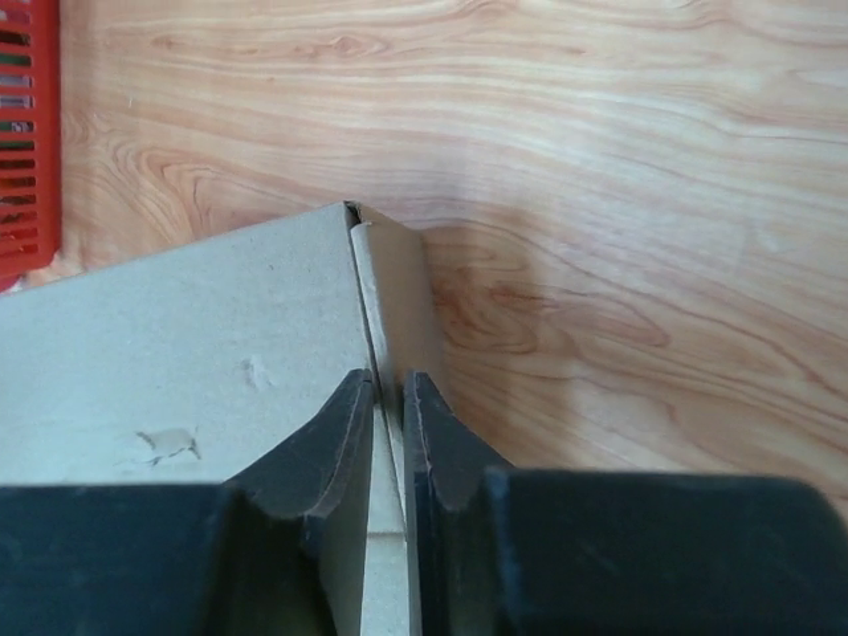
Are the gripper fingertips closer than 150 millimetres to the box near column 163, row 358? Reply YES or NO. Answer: YES
